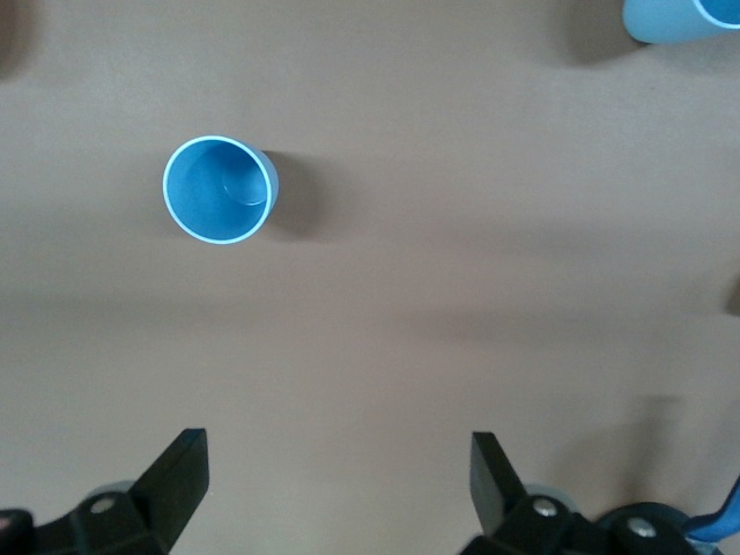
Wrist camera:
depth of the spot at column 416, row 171 approx. 16.9 inches
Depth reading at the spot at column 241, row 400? approx. 19.7 inches
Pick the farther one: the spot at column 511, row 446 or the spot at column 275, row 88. the spot at column 511, row 446
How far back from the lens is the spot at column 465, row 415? approx. 20.1 inches
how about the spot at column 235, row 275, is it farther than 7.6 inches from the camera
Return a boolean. true
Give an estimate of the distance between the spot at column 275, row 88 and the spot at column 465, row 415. approx. 15.6 inches
